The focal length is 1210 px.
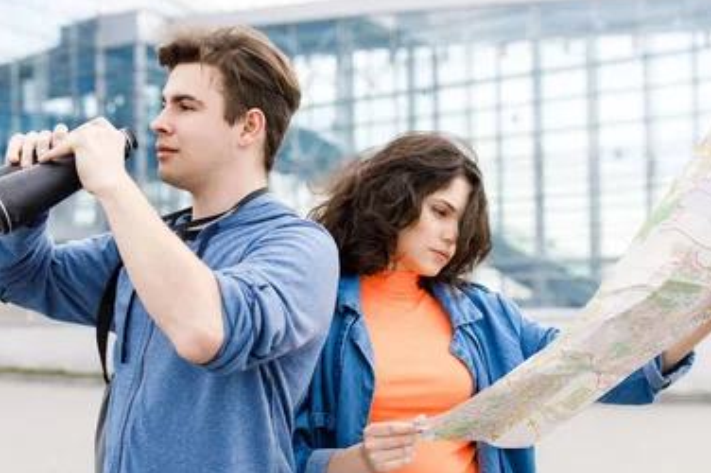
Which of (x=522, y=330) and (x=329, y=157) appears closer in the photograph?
(x=522, y=330)

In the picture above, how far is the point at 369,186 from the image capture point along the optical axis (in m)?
2.59

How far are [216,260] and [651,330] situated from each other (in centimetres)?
71

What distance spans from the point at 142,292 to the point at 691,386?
46.8 feet

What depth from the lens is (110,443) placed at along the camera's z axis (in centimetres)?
197

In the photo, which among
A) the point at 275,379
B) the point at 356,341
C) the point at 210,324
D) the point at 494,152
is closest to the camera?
the point at 210,324

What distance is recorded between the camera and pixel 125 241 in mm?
1636

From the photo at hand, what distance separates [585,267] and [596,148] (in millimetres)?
2398

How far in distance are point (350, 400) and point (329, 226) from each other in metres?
0.47

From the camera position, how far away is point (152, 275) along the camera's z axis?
1.62 m

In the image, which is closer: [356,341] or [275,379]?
[275,379]

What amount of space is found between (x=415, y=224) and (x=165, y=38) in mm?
721

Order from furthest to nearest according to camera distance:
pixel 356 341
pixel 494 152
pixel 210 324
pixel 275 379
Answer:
pixel 494 152 → pixel 356 341 → pixel 275 379 → pixel 210 324

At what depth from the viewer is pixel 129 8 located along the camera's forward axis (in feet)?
116

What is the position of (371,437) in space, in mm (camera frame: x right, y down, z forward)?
(28, 354, 2115)

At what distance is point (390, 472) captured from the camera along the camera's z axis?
7.22ft

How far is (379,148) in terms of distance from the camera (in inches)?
105

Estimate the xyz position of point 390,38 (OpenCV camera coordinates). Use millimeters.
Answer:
(739, -4192, 25738)

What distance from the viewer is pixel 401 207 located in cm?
252

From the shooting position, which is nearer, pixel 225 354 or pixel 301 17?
pixel 225 354

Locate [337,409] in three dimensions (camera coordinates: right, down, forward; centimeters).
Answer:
(-4, 34, 237)

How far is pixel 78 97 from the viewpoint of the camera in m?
32.7

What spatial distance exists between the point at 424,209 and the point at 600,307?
72cm
